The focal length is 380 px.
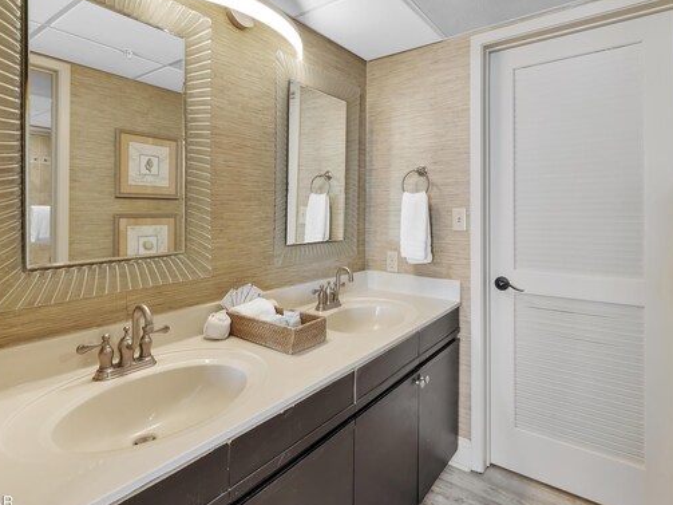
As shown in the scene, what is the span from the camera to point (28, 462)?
2.21 feet

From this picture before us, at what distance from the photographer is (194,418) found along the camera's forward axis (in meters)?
1.05

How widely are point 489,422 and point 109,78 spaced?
2.10 metres

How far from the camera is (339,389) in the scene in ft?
3.55

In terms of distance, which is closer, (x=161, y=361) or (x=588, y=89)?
(x=161, y=361)

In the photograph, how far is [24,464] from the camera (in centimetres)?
67

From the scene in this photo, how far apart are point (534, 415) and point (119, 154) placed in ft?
6.58

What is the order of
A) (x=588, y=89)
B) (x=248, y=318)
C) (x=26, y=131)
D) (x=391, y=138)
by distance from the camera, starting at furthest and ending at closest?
1. (x=391, y=138)
2. (x=588, y=89)
3. (x=248, y=318)
4. (x=26, y=131)

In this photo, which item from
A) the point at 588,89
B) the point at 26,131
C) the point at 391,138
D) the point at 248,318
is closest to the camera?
the point at 26,131

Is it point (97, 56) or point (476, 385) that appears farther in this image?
point (476, 385)

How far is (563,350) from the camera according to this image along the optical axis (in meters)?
1.71

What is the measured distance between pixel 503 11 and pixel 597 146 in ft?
2.30

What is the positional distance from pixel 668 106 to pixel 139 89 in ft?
6.24

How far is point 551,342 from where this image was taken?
1.74 metres

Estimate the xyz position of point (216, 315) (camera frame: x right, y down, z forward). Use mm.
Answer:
(-404, 211, 1313)

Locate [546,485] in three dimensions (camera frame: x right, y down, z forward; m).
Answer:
(0.97, 1.07, 1.78)

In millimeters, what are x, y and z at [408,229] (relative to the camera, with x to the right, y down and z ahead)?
(366, -116, 1923)

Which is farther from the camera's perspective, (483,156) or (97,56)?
(483,156)

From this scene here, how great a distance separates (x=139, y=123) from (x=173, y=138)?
0.11 meters

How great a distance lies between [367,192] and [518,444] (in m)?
1.48

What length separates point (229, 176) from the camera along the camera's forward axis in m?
1.45

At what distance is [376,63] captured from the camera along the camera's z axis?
213 centimetres

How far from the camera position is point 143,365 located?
108cm
